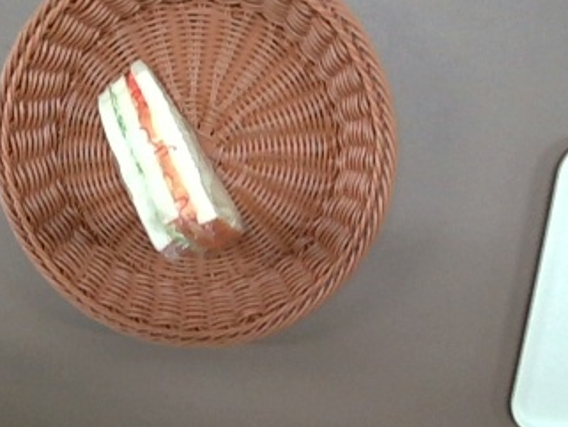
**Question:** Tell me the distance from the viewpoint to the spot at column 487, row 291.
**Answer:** 59.1 cm

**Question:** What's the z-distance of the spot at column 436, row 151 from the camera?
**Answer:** 56.6 cm

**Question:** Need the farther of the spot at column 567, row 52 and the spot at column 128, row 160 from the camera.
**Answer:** the spot at column 567, row 52

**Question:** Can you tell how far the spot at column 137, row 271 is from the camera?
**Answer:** 55.6 cm

